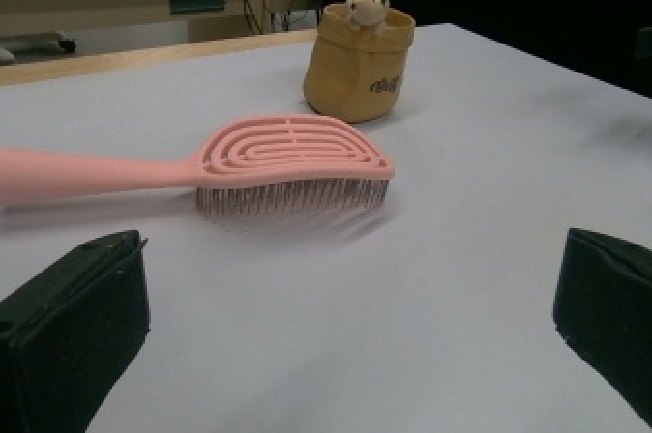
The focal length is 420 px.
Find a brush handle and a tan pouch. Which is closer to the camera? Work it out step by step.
Brush handle: at (20, 174), depth ≈ 20.5 cm
Tan pouch: at (353, 84), depth ≈ 32.8 cm
Comparison: 20.5 < 32.8
Answer: brush handle
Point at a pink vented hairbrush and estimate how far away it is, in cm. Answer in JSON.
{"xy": [293, 161], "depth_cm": 22.8}
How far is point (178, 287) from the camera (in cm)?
19.8
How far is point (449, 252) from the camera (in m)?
0.242
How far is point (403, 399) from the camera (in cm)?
16.8
